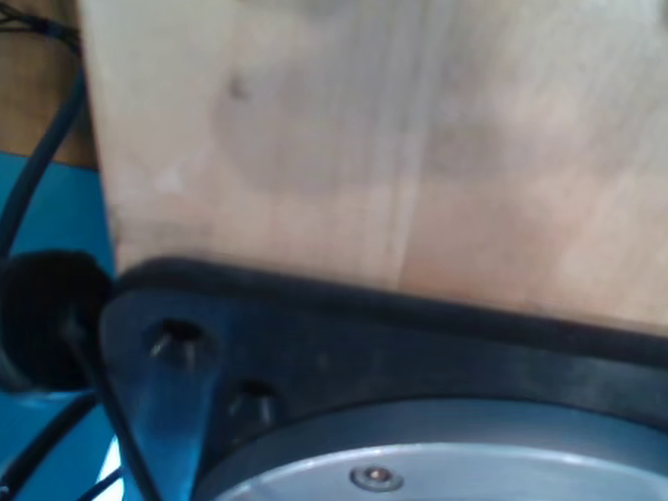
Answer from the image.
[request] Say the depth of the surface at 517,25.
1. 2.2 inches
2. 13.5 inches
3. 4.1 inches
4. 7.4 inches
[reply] 3. 4.1 inches
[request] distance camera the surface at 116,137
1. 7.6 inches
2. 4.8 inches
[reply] 2. 4.8 inches
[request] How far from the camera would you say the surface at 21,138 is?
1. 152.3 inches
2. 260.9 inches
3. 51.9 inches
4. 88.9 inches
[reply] 3. 51.9 inches
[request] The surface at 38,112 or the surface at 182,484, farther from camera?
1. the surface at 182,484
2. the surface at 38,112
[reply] 2. the surface at 38,112
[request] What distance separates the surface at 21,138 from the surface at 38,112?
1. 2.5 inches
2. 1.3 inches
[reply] 1. 2.5 inches
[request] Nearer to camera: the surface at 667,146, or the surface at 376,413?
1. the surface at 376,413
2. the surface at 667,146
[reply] 2. the surface at 667,146
